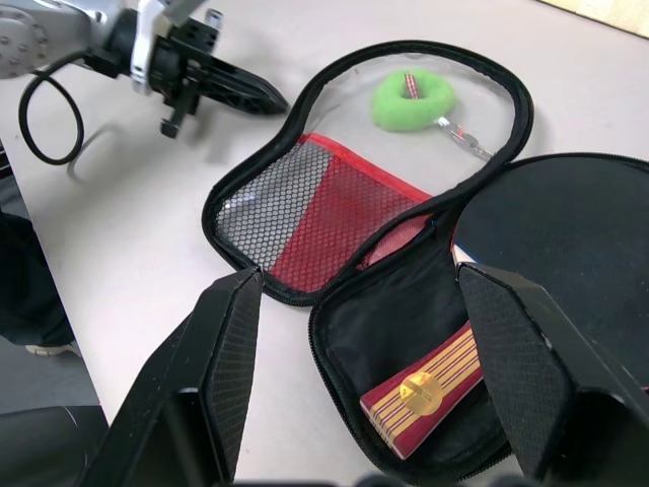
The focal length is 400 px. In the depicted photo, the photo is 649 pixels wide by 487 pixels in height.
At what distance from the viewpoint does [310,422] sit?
207 millimetres

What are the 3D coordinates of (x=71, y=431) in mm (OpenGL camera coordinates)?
(-237, -181, -378)

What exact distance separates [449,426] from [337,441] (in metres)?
0.06

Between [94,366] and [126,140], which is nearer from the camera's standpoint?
[94,366]

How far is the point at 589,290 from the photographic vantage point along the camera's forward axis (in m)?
0.23

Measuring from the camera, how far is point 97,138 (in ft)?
1.14

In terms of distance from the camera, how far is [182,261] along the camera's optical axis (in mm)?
268

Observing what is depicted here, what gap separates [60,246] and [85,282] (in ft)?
0.14

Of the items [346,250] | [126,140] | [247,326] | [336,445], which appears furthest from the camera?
[126,140]

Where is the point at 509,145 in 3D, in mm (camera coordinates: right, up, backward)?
(139, 71, -288)

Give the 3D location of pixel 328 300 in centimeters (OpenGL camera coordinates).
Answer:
(0.5, -3.4, -23.6)

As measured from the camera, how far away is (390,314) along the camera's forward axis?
9.06 inches

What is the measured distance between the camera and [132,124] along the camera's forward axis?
355 mm

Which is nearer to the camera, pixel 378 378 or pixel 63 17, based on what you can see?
pixel 378 378

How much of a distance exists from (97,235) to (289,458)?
0.20 metres

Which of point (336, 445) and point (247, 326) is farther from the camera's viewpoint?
point (336, 445)

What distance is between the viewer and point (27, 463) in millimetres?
343

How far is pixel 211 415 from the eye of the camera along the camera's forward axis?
0.06 m

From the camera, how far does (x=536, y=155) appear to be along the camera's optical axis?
29.9cm

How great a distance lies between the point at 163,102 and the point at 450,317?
0.949 feet

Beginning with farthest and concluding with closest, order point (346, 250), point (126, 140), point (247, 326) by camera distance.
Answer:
point (126, 140) > point (346, 250) > point (247, 326)

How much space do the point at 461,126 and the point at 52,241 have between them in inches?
12.80

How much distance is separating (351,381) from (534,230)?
15.1cm
